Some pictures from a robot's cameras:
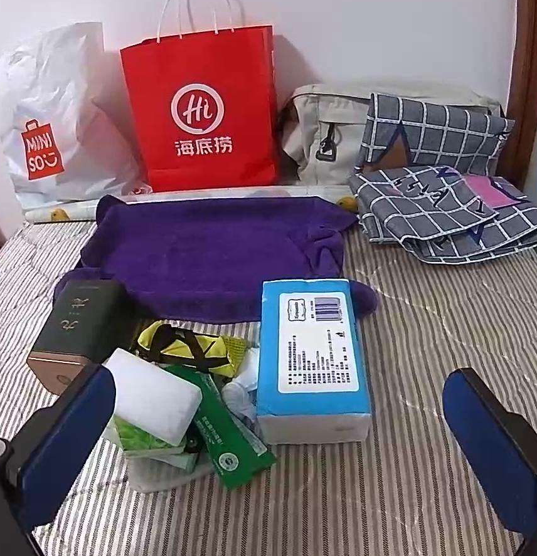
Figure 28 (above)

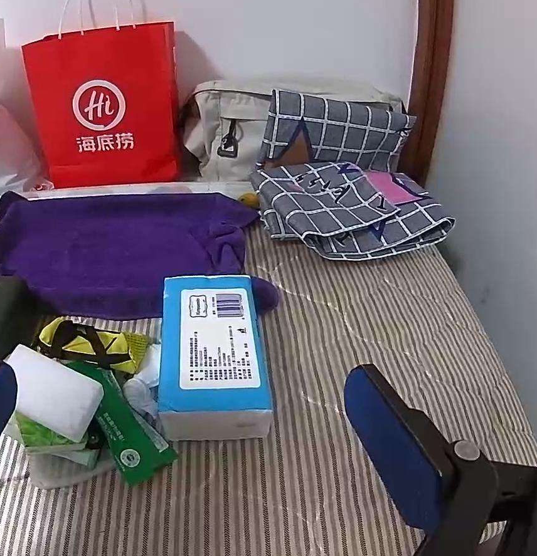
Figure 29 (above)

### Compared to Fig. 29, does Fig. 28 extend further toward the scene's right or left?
left

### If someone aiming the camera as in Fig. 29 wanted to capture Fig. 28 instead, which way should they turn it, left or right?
left

